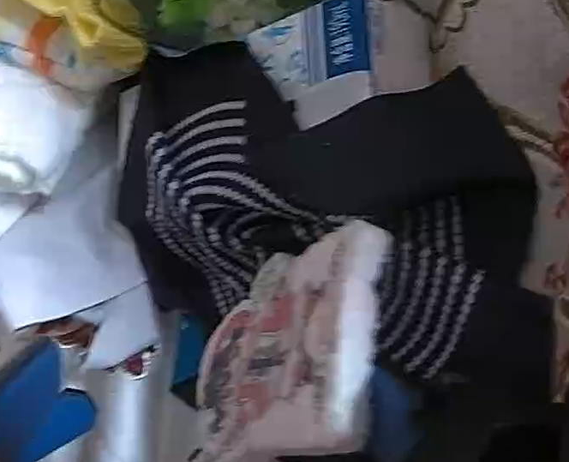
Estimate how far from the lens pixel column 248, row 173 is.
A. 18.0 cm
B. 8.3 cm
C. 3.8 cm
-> A. 18.0 cm
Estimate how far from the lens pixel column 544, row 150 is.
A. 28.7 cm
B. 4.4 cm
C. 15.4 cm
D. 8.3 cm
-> C. 15.4 cm
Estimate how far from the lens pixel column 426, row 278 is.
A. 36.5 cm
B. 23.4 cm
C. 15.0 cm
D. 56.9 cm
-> C. 15.0 cm
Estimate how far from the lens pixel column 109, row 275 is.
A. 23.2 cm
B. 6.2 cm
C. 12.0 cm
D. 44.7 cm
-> A. 23.2 cm
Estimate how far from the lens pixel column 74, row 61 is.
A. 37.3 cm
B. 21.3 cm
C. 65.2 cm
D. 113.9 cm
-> B. 21.3 cm
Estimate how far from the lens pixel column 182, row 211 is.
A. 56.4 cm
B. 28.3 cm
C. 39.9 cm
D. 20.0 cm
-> D. 20.0 cm
